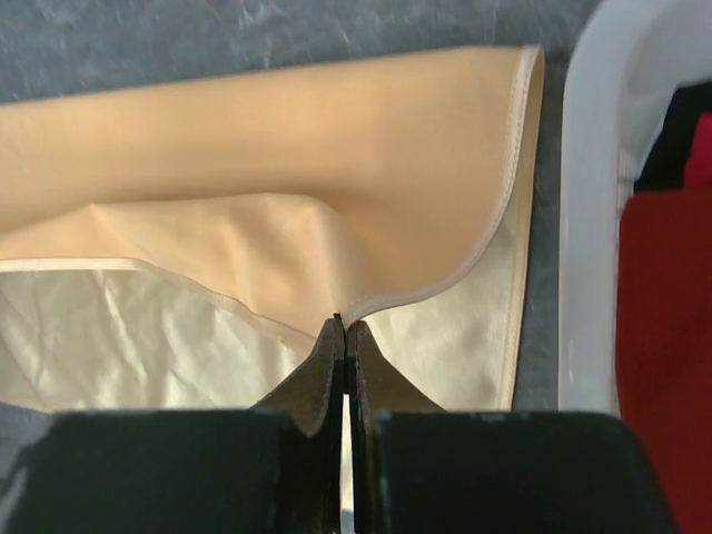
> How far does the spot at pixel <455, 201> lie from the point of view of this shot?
Around 8.8 inches.
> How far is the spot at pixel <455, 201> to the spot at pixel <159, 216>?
Around 7.5 inches.
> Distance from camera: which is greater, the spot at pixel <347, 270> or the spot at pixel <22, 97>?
It's the spot at pixel <22, 97>.
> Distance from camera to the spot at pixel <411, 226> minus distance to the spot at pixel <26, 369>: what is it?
Something like -6.9 inches.
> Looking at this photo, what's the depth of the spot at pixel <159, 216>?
The spot at pixel <159, 216> sits about 11.2 inches away.
